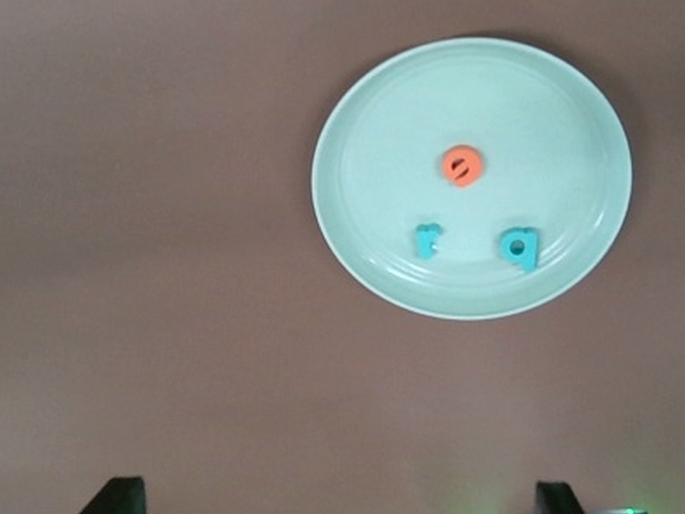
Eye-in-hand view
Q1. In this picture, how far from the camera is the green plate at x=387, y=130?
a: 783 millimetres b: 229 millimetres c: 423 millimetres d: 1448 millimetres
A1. c

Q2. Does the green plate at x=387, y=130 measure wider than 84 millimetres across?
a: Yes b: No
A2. a

